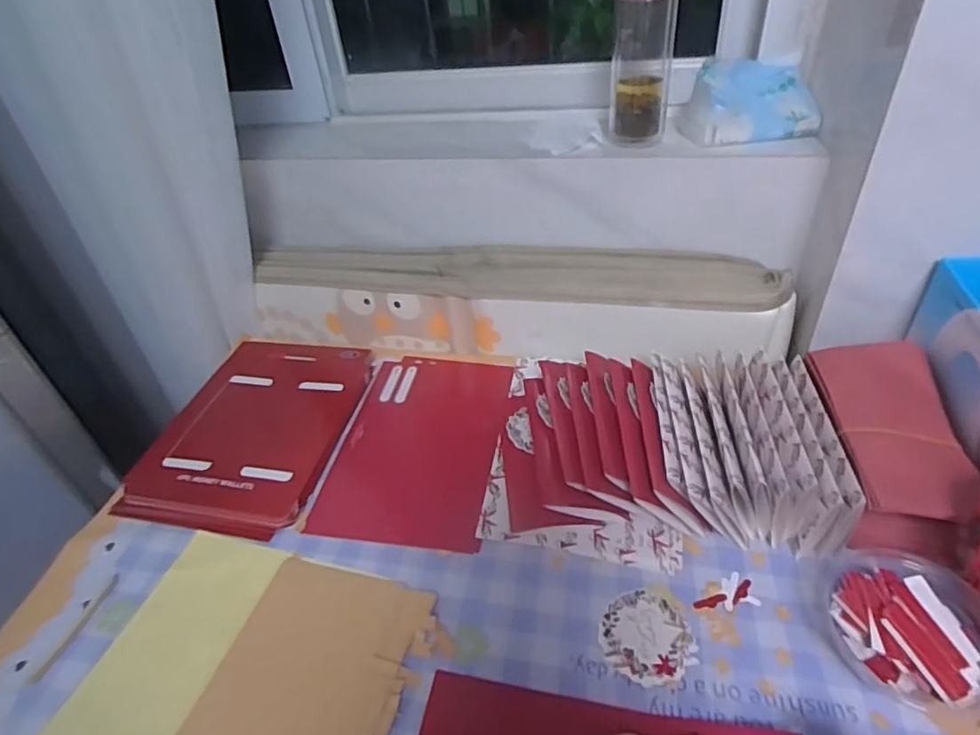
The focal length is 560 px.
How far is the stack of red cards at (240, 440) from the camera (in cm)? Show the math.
Edges: (112, 513), (369, 353)
True size ≈ 35.4 cm
Size in the image = √((369 - 112)² + (513 - 353)²) = 303 px
Distance = focal length · true size / size in the image = 560 · 35.4 / 303 = 65.4 cm
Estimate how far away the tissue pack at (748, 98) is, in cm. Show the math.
Edges: (677, 118), (821, 118)
True size ≈ 16.5 cm
Size in the image = 821 - 677 = 144 px
Distance = focal length · true size / size in the image = 560 · 16.5 / 144 = 64.2 cm
